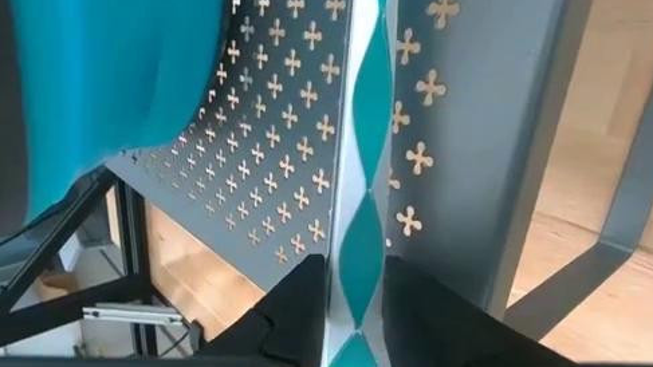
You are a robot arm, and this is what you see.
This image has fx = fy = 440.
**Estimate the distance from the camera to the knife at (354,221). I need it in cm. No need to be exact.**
Around 10 centimetres

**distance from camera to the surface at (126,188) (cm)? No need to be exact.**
Around 65 centimetres

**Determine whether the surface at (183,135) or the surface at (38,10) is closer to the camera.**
The surface at (38,10)

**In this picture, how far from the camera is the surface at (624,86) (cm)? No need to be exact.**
Around 20 centimetres

